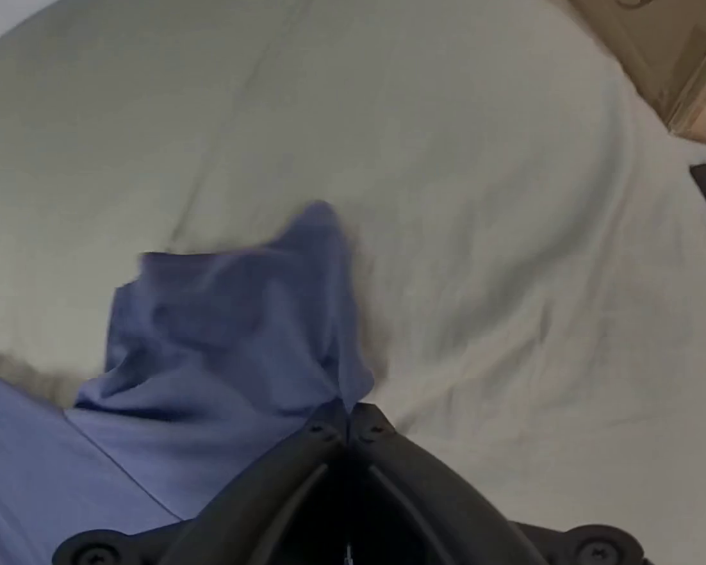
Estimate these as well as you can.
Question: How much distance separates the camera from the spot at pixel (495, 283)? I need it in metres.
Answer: around 0.189 m

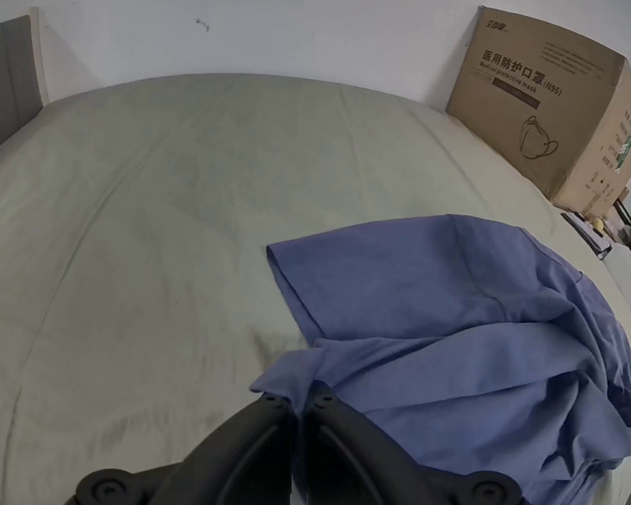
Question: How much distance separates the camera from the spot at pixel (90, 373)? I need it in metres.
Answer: around 0.119 m

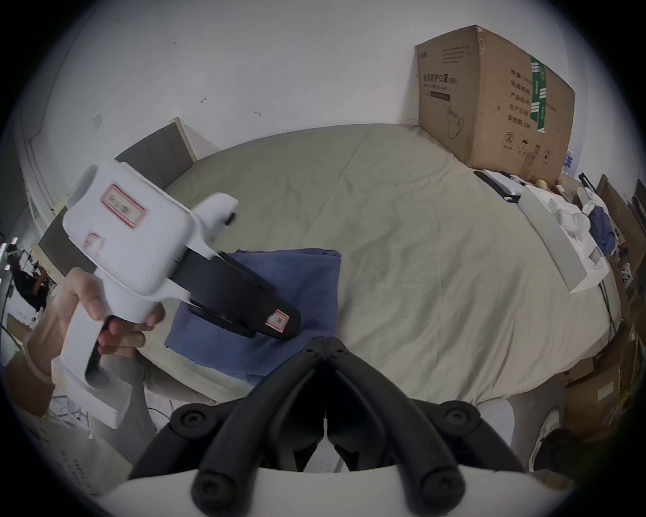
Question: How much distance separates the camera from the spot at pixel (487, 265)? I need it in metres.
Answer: around 0.232 m

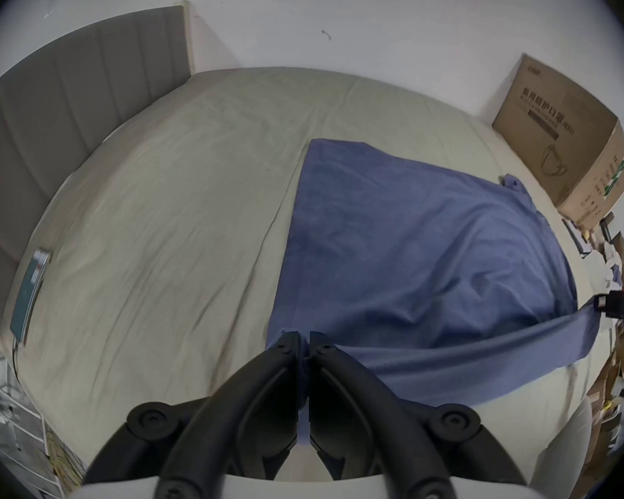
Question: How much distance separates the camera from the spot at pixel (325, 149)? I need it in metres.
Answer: around 0.315 m

